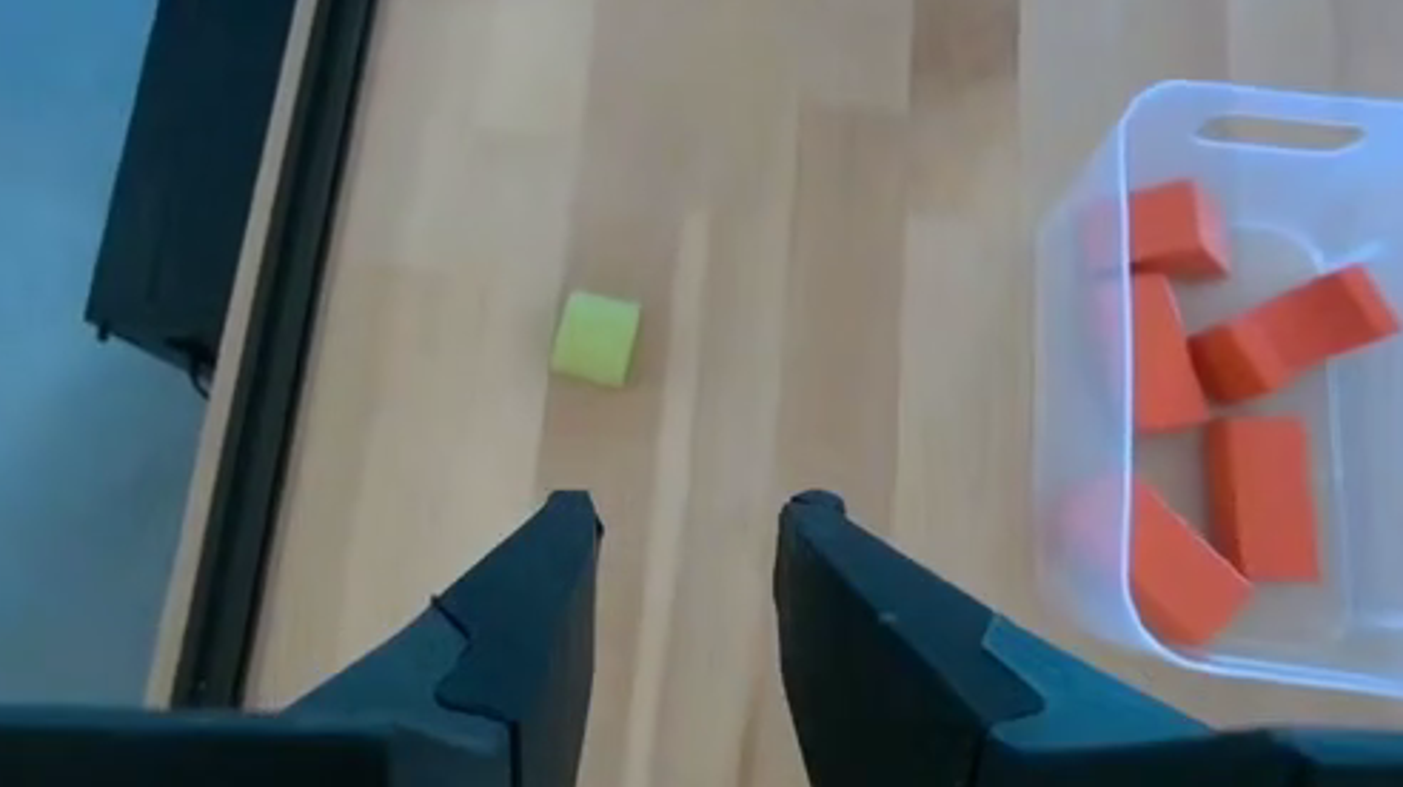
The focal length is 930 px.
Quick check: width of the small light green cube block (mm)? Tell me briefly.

About 32 mm across.

